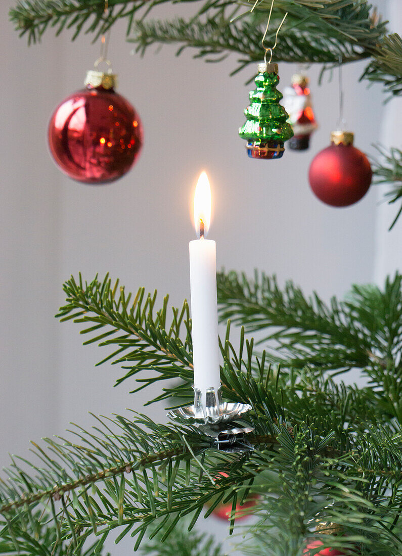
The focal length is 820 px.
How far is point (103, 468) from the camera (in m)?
0.343
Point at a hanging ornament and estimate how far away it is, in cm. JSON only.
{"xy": [266, 109], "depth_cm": 41.6}
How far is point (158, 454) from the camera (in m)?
0.344
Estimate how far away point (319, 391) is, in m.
0.416
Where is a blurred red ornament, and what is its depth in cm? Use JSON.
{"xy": [95, 132], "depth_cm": 51.8}
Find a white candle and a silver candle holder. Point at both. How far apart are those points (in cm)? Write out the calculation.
White candle: at (204, 295), depth: about 34.4 cm
Silver candle holder: at (216, 419), depth: about 34.0 cm
Offset across the image: about 5.1 cm
Depth offset = 34.4 - 34.0 = 0.4 cm
Distance = sqrt(offset across the image^2 + depth offset^2) = sqrt(5.1^2 + 0.4^2) = 5.1 cm
